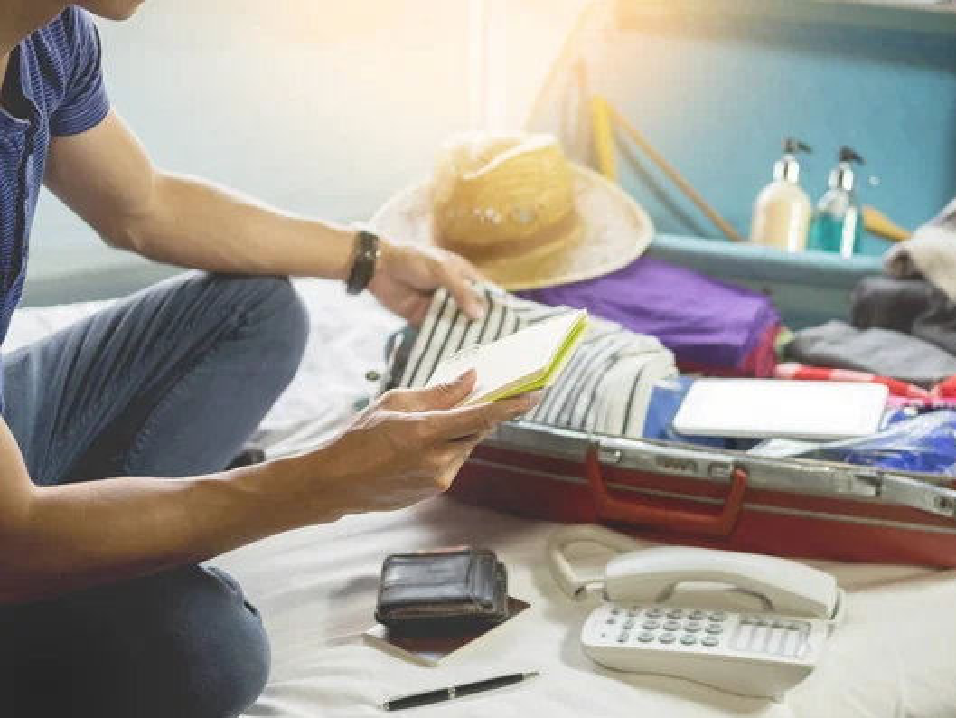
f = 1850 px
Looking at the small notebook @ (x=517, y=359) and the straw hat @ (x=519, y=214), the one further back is the straw hat.
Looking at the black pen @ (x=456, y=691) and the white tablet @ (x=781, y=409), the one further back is the white tablet.
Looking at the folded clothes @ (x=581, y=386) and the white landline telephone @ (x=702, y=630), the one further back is the folded clothes.
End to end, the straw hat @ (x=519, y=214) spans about 32.2 cm.
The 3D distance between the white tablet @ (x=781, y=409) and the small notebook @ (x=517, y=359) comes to 41.7 cm.
